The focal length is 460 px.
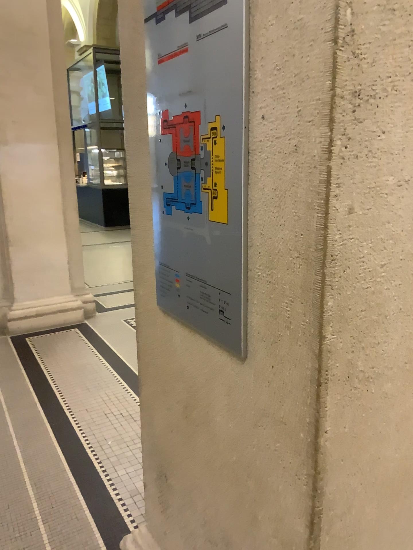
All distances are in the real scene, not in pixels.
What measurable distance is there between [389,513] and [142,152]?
1072mm

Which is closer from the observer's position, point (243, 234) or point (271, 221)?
point (271, 221)

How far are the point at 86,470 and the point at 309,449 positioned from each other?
75.0 inches

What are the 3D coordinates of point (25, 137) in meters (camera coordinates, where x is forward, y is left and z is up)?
(4.12, 1.62, 1.18)

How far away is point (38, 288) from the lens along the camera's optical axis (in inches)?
175

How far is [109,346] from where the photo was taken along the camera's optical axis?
4008 millimetres

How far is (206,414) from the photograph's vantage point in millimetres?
1141

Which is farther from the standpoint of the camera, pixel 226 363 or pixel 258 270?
pixel 226 363

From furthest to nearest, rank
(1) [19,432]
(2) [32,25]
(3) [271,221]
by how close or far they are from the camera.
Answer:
(2) [32,25]
(1) [19,432]
(3) [271,221]

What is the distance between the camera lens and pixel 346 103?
0.68 meters

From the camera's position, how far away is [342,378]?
2.62 feet

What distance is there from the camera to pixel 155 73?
1114mm

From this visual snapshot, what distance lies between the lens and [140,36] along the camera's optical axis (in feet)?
3.91

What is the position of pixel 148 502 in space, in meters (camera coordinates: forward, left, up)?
(1.63, 0.20, -0.83)

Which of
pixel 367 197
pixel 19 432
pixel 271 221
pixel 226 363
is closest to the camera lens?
pixel 367 197

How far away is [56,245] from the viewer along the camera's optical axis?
4469mm

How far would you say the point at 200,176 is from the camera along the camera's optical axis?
3.25 ft

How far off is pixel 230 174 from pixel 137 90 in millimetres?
530

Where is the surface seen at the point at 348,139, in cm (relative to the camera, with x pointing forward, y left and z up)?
(69, -22, 20)

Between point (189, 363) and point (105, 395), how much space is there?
7.16ft

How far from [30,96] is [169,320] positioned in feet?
11.8

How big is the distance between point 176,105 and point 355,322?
616 mm

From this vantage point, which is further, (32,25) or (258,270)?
(32,25)
